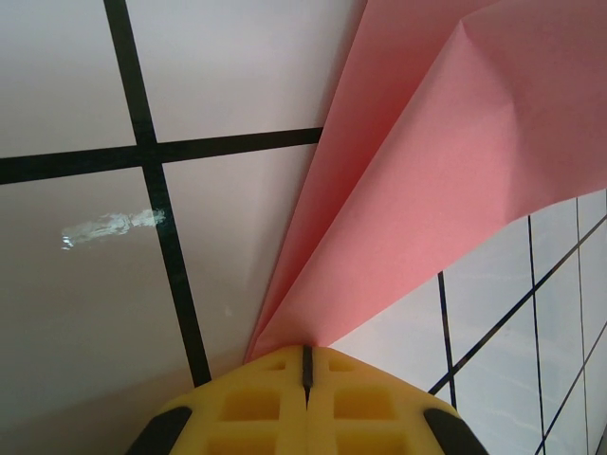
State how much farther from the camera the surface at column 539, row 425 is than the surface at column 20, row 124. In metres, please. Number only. 0.169
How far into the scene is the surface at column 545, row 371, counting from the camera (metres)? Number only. 0.234
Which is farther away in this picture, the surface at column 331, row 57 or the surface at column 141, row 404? surface at column 331, row 57
